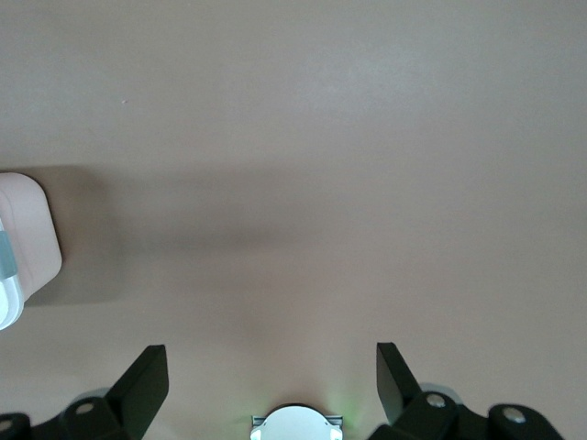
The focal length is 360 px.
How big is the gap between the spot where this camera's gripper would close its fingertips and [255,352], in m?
0.55

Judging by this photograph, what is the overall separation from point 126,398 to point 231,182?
48.9 cm

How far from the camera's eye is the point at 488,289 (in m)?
0.62

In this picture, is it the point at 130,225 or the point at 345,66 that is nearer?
the point at 345,66

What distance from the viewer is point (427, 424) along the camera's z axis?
94mm

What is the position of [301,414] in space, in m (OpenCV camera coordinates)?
(0.011, 0.382, 0.696)

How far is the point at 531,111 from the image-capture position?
54.0 centimetres

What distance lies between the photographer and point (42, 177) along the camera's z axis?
59.1 centimetres

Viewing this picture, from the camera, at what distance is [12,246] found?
48.9cm

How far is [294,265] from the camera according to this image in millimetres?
624

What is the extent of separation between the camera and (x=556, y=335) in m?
0.65

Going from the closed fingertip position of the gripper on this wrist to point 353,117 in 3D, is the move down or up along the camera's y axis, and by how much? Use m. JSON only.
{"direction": "up", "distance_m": 0.221}

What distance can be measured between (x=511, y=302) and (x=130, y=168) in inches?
27.60

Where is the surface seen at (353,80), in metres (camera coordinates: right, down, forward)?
(0.087, -0.214, 0.535)

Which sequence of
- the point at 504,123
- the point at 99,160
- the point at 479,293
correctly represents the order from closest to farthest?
the point at 504,123
the point at 99,160
the point at 479,293

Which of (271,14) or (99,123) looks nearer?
(271,14)

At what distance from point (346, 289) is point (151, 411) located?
0.52 metres

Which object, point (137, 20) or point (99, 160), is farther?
point (99, 160)

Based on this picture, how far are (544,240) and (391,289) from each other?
0.27 m

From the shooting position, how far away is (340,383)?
2.271 feet

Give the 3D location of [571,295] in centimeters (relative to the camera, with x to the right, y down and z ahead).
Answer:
(49.0, 13.2, 62.3)

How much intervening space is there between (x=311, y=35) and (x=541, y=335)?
662 mm

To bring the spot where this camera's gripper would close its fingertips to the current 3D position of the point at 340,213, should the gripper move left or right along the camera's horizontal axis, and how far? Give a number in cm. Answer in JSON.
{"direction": "right", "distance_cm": 8.6}

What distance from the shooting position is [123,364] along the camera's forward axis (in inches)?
27.32

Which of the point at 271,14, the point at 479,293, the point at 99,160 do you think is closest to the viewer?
the point at 271,14

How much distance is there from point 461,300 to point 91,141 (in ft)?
2.26

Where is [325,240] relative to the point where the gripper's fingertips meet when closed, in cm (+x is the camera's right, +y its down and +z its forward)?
(6.1, -2.7, 44.5)
